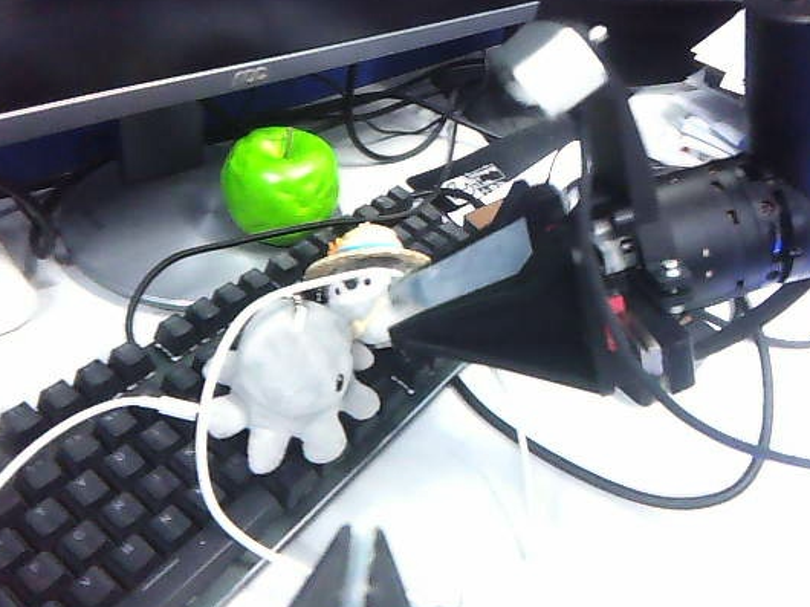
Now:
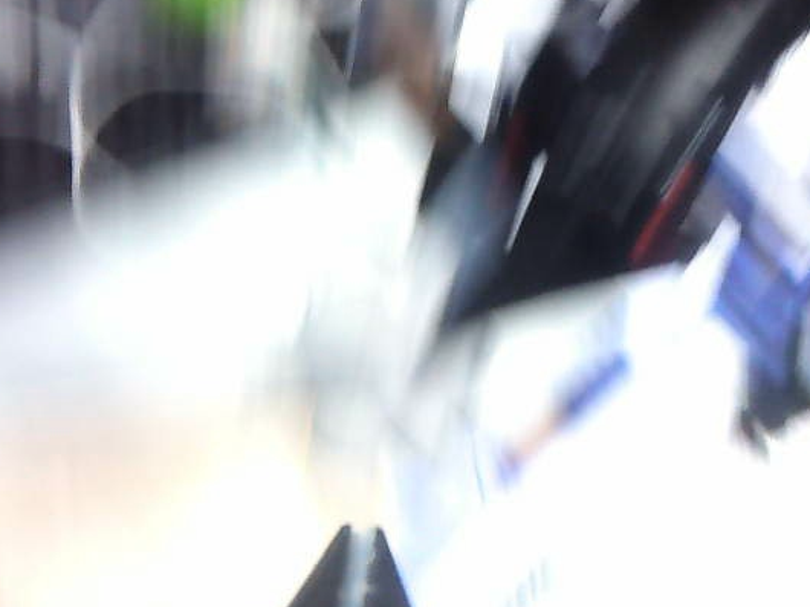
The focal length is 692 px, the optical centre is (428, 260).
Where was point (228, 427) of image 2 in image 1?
out of view
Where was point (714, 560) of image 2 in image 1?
out of view
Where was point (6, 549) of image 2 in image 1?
out of view
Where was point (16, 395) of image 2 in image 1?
out of view
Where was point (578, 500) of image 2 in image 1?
out of view
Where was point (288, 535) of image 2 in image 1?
out of view
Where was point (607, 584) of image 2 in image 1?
out of view
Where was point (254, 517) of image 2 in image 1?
out of view
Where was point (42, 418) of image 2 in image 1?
out of view
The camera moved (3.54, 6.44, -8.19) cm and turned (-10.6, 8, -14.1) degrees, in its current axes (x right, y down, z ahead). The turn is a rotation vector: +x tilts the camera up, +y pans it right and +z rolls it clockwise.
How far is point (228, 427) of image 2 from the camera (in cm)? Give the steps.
Same point in image 1: out of view, so can't triangulate
Depth by eye ≈ 37.6 cm
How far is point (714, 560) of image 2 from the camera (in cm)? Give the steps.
Same point in image 1: out of view, so can't triangulate
Depth by eye ≈ 46.0 cm
